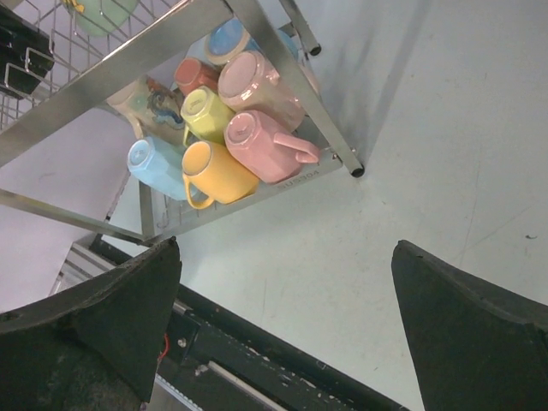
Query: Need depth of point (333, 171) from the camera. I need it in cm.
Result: 59.2
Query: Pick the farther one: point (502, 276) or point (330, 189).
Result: point (330, 189)
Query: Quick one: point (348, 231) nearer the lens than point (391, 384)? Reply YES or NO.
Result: NO
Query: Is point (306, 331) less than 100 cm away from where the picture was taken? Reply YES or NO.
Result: YES
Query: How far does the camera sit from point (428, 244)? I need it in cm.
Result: 49.3
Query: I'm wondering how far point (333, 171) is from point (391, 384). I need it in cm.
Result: 31.6
